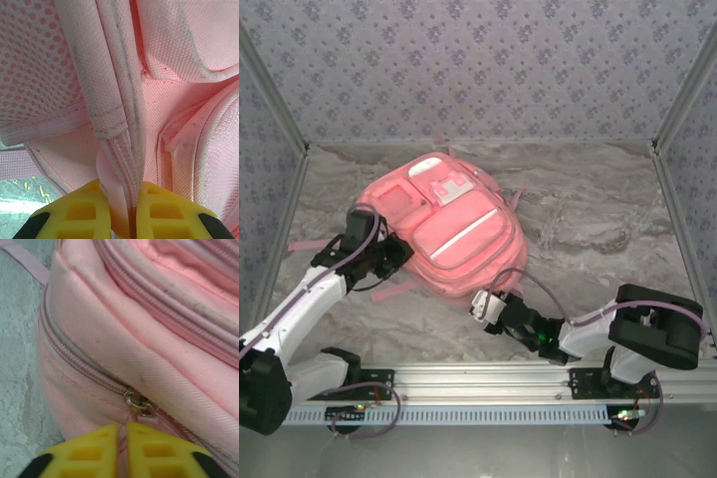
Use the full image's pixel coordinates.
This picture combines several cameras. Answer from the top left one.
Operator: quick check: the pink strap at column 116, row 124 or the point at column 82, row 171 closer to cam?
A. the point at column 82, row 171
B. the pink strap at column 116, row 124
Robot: B. the pink strap at column 116, row 124
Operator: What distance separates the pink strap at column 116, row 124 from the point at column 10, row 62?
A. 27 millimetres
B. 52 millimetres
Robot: B. 52 millimetres
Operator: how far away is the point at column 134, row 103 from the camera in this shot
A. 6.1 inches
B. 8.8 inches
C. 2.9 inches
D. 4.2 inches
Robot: C. 2.9 inches
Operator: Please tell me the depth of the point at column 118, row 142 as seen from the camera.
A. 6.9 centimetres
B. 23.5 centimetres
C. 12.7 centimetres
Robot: A. 6.9 centimetres
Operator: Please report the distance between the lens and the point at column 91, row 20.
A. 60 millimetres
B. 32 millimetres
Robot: A. 60 millimetres
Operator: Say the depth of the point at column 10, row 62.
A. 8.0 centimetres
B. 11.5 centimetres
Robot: A. 8.0 centimetres
